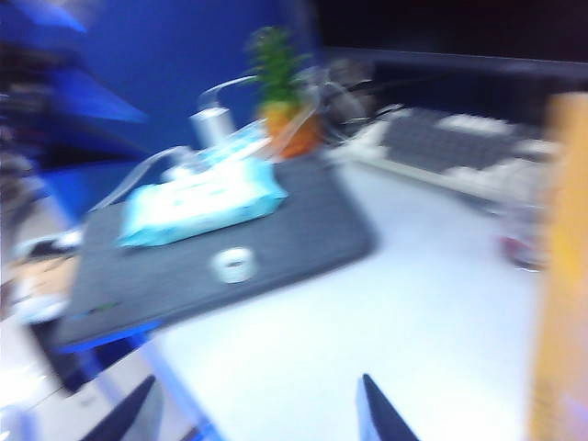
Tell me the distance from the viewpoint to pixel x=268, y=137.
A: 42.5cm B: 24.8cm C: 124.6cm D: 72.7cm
D
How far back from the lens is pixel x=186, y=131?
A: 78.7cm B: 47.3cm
A
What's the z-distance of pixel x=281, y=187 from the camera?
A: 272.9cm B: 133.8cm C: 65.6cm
C
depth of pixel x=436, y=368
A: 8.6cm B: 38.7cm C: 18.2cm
B
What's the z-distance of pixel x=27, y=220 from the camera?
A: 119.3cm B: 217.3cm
A
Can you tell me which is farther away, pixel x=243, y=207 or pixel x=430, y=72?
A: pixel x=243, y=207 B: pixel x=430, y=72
B
